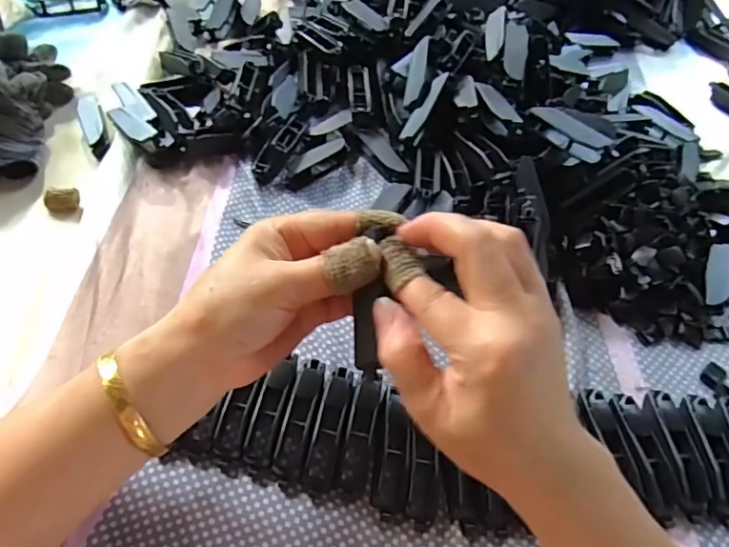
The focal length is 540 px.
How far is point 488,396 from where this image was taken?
21.3cm

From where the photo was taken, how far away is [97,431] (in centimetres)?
23.8

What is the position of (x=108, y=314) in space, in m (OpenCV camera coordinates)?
(-0.171, 0.027, 0.352)

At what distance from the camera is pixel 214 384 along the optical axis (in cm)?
25.2

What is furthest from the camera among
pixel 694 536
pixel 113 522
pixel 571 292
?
pixel 571 292

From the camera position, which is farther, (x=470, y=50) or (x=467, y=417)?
(x=470, y=50)

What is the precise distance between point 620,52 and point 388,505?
59.8 cm

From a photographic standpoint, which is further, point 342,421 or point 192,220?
point 192,220

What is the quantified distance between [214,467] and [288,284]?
0.13 metres

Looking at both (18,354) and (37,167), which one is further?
(37,167)

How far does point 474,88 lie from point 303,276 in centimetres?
29.2

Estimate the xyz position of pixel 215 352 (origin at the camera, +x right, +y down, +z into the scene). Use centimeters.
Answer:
(-6.7, 3.5, 23.8)

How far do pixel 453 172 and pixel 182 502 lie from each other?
0.983 feet

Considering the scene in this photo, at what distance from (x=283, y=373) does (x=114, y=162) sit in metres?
0.24

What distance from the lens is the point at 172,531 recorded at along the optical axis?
0.28 m

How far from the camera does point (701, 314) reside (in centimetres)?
39.9

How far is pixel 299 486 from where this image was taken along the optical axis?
303 mm

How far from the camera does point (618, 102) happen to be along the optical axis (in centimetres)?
55.3

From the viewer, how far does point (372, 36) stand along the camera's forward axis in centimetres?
52.2

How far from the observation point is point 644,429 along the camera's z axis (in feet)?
1.08

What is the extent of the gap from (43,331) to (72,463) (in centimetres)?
15.3

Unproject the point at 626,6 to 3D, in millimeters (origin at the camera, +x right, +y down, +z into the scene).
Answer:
(309, -316, 644)

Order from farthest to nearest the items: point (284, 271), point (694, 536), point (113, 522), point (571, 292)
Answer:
point (571, 292), point (694, 536), point (113, 522), point (284, 271)
